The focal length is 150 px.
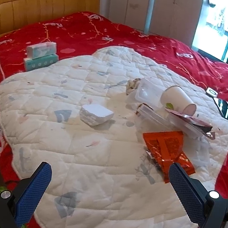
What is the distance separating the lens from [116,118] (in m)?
0.361

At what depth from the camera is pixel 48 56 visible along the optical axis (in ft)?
1.888

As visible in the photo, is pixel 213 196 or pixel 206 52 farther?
pixel 206 52

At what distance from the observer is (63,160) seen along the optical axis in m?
0.236

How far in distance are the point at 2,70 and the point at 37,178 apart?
73.3 cm

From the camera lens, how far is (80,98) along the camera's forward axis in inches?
15.81

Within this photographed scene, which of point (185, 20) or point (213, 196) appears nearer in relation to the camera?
point (213, 196)

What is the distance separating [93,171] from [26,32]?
4.854ft

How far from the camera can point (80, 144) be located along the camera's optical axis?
26.8 cm

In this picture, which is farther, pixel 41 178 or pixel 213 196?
pixel 41 178

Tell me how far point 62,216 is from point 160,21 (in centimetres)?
225.7

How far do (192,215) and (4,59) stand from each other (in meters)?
0.945

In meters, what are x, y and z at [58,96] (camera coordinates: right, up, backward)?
(-0.154, 0.049, -0.384)

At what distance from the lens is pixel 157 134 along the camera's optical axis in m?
0.278

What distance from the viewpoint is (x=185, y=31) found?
1539 millimetres

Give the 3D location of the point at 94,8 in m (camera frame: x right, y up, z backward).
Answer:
(-0.290, 1.612, -1.793)

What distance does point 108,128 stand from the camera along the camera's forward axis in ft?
1.058
